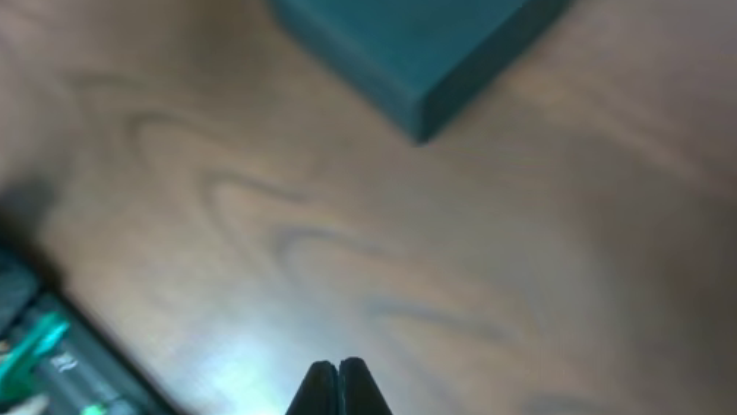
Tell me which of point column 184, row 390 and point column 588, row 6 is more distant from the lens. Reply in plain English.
Point column 588, row 6 is the farther one.
